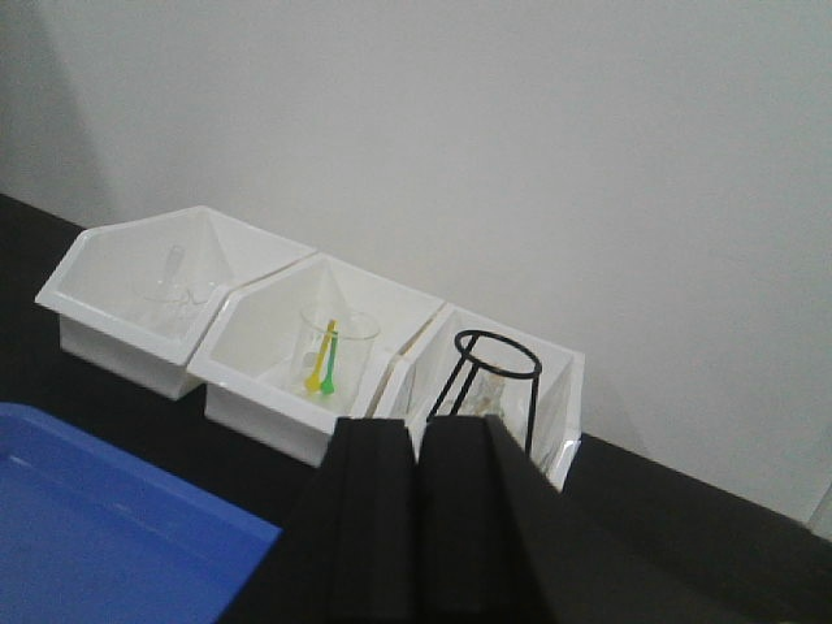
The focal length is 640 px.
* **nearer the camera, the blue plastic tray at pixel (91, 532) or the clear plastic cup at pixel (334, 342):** The blue plastic tray.
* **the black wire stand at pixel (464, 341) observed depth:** 63 cm.
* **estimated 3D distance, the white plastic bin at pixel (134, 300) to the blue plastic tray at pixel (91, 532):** 29 cm.
